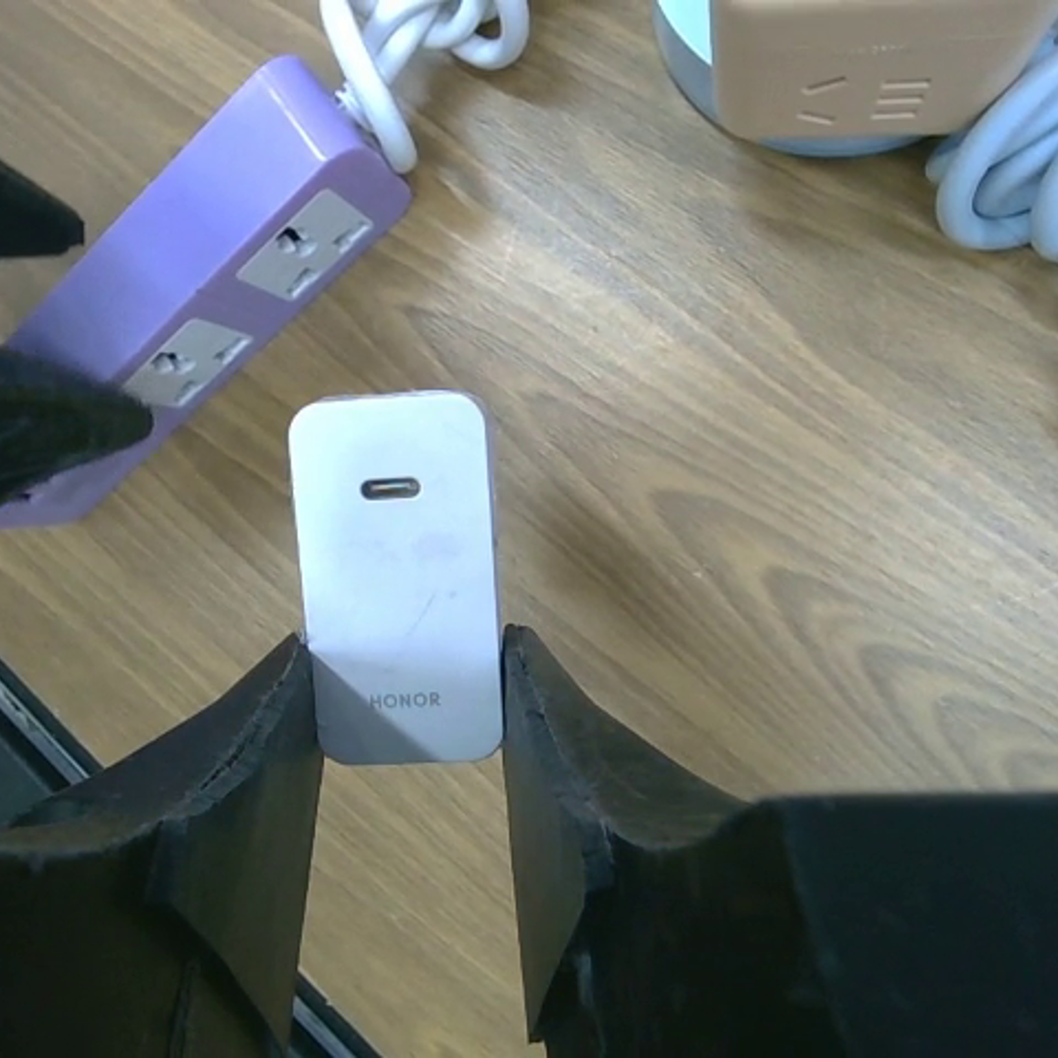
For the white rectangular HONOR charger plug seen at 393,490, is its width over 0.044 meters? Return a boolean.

False

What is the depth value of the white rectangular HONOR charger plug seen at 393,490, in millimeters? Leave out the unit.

130

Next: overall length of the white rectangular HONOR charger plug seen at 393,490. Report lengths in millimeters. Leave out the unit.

55

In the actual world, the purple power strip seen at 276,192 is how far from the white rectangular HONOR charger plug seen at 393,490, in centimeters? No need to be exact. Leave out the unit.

12

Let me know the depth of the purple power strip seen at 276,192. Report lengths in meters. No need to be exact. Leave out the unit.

0.21

